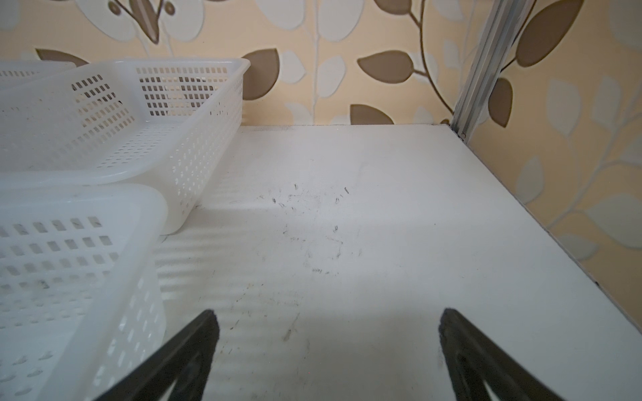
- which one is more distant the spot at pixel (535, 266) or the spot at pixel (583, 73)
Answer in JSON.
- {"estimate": "spot at pixel (583, 73)"}
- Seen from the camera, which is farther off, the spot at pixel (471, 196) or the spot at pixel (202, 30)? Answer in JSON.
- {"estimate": "spot at pixel (202, 30)"}
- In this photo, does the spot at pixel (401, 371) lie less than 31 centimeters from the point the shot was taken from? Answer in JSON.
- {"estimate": true}
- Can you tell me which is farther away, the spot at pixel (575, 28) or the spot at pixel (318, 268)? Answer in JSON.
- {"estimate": "spot at pixel (575, 28)"}
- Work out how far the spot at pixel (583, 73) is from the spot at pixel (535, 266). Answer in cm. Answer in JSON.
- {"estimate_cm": 24.3}
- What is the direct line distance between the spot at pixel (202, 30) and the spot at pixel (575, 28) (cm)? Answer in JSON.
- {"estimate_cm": 54.8}
